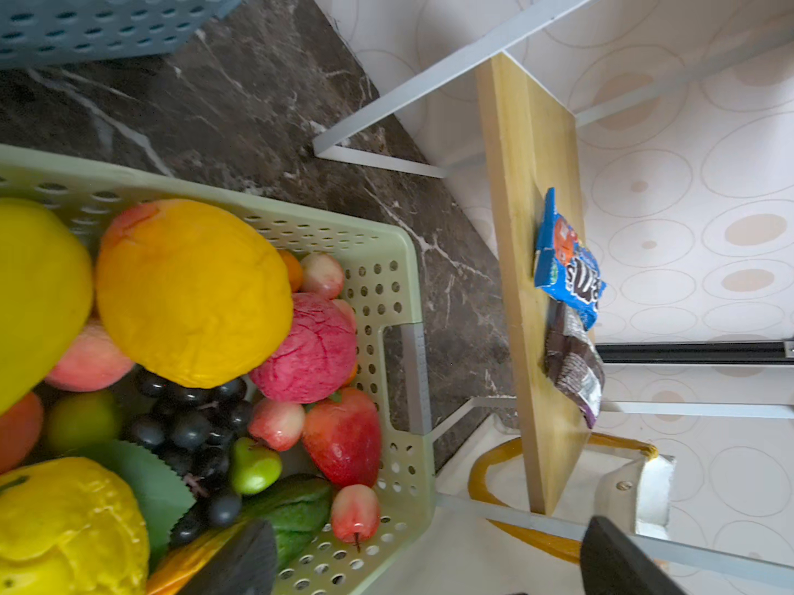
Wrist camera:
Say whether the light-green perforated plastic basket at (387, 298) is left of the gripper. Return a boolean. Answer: True
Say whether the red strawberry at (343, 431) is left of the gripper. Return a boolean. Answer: True
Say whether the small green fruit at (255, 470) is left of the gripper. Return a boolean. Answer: True
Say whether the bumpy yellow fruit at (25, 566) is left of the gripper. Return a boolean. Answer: True
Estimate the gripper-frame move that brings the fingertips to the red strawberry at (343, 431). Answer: 2.1 inches to the left / 3.4 inches down / 5.5 inches forward
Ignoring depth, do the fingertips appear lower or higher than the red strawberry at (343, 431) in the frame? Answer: Lower
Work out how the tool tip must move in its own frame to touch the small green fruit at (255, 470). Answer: 4.0 inches to the left / 3.3 inches down / 4.1 inches forward
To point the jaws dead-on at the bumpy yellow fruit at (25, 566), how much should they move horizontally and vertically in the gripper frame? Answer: 4.7 inches to the left / 0.8 inches down
